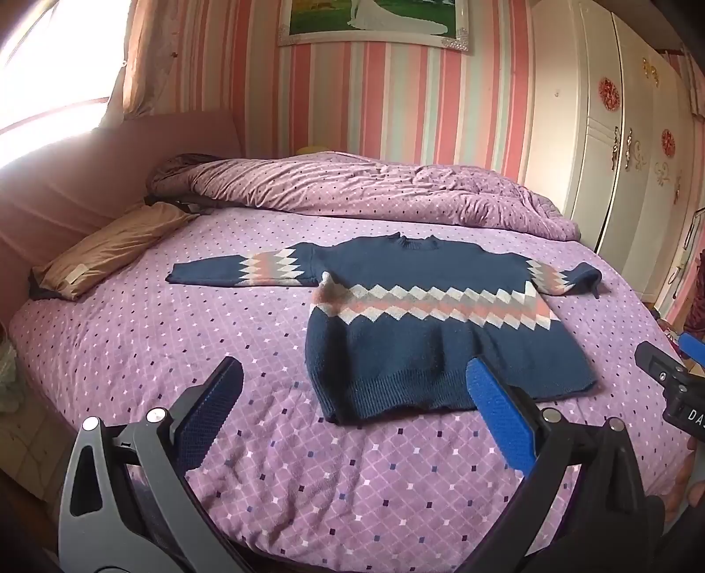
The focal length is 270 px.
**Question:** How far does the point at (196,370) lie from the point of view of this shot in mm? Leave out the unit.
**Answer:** 372

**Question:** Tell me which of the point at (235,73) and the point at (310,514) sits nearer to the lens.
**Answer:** point at (310,514)

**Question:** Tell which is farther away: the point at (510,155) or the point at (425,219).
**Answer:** point at (510,155)

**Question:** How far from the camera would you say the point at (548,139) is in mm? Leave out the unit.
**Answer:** 1239

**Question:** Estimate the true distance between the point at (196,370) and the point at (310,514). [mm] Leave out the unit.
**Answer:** 278

